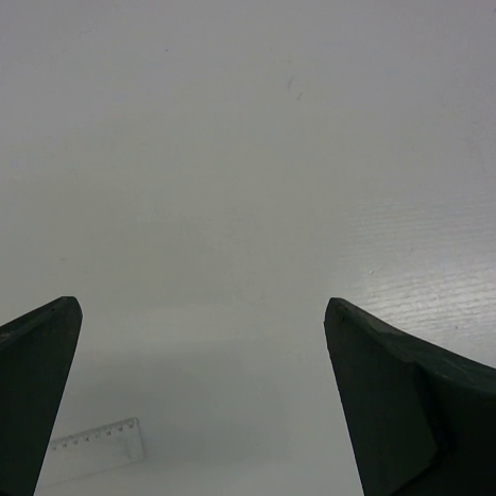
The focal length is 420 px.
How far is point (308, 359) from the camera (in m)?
0.317
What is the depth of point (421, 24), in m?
0.355
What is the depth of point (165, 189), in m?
0.367
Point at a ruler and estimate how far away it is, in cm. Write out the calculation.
Location: (108, 446)
Edges: (81, 432), (93, 473)
Size in pixels = sqrt((93 - 81)**2 + (473 - 432)**2) = 43 px
Physical size ~ 3.3 cm
Depth = focal length * physical size / size in pixels = 420 * 3.3 / 43 = 32.2 cm
